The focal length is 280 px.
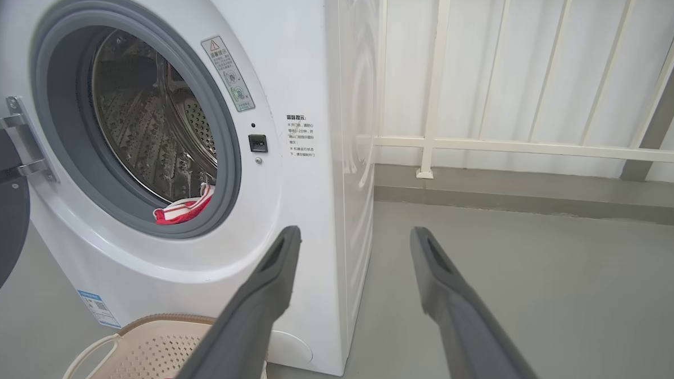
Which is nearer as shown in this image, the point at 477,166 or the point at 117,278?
the point at 117,278

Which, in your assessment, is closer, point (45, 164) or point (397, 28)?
point (45, 164)

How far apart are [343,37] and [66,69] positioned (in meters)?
0.409

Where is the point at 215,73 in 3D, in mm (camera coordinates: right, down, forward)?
(-138, -131, 326)

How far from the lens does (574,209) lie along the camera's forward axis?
1015 millimetres

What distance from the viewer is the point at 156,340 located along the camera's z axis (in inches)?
20.26

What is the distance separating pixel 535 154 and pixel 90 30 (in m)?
1.463

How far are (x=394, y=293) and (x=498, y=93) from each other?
0.940 m

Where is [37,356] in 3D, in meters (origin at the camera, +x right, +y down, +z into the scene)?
(-0.689, 0.379, 0.582)

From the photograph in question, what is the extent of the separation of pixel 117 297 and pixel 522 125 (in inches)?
57.03

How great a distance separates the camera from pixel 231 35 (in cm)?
30.2

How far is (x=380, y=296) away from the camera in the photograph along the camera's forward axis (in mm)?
712

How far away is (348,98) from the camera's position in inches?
14.49

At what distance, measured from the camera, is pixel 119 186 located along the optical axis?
49.7 cm

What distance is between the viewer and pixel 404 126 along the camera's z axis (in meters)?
1.300

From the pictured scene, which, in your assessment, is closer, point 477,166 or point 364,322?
point 364,322

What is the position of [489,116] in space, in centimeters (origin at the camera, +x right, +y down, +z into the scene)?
(64.4, -30.9, 117.5)

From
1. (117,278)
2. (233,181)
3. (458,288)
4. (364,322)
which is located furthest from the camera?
(364,322)

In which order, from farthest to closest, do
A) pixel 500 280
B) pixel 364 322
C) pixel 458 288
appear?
pixel 500 280, pixel 364 322, pixel 458 288

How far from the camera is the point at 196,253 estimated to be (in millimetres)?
461

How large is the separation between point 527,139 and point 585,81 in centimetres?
27.5

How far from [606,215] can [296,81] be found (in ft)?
4.244

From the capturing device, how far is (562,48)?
3.301ft
